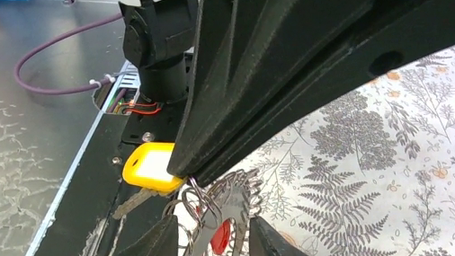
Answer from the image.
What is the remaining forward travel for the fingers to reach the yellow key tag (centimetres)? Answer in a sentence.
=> The gripper's remaining advance to be level with the yellow key tag is 2.3 centimeters.
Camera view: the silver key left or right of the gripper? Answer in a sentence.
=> Aligning the TCP with the silver key requires a shift to the left.
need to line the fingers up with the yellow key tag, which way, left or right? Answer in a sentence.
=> To line up with the yellow key tag, the gripper must shift left.
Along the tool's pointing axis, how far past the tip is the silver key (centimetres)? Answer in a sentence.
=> The forward offset of the silver key from the gripper's fingertips along the gripper's axis is 1.6 centimeters.
